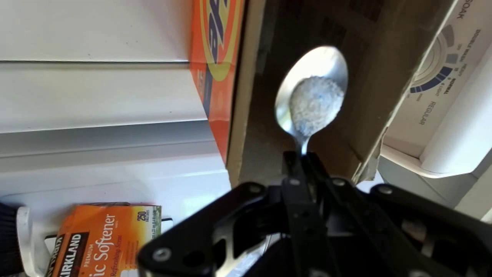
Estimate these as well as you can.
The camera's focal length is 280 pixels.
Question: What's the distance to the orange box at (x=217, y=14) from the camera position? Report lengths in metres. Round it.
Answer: 0.22 m

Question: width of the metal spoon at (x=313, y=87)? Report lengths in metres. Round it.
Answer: 0.05 m

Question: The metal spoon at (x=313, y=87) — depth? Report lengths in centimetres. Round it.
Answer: 15 cm

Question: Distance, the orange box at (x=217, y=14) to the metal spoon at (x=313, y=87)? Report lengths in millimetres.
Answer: 114 mm

